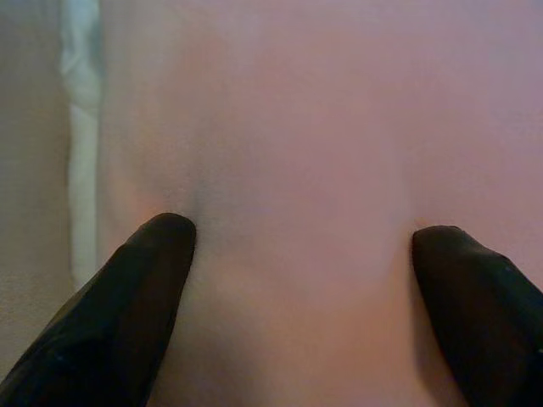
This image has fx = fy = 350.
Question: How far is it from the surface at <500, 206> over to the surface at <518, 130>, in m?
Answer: 0.025 meters

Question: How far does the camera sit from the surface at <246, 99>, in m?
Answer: 0.101 meters

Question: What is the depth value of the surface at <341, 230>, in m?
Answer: 0.093 meters

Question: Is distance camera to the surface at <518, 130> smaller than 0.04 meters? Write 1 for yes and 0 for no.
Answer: 0

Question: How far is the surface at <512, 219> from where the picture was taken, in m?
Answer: 0.100 meters

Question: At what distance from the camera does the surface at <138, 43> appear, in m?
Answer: 0.110 meters

